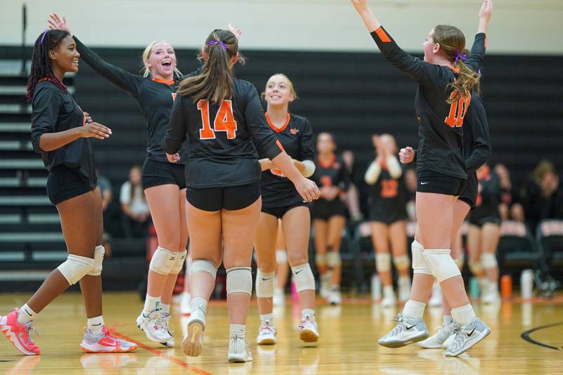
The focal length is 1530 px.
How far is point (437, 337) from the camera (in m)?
9.36
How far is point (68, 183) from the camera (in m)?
8.50
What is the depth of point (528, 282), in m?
18.41
